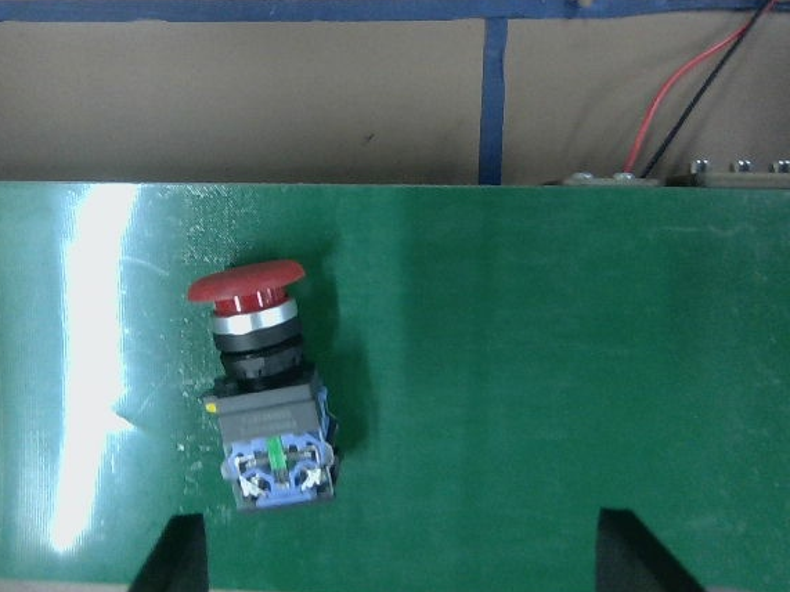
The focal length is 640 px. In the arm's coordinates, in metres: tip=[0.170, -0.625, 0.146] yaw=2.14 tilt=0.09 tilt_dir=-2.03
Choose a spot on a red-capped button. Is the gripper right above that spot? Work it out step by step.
Red-capped button: pixel (253, 288)
Spot straight below the gripper: (393, 446)
Error right in the picture ≈ -0.045 m
Error up in the picture ≈ 0.060 m
Picture right, in the arm's axes = (cos(yaw), sin(yaw)) = (cos(2.14), sin(2.14)) = (-0.539, 0.842)
Picture up, in the arm's axes = (-sin(yaw), cos(yaw)) = (-0.842, -0.539)
Move = error right × picture right + error up × picture up = -0.045 × (-0.539, 0.842) + 0.060 × (-0.842, -0.539) = (-0.026, -0.070) m
New position = tip + move = (0.170, -0.625) + (-0.026, -0.070) = (0.144, -0.695) m
Length of the move = √((-0.026)² + (-0.070)²) = 0.075 m
Lined up (within 0.02 m)? 0.075 ≥ 0.02, so no
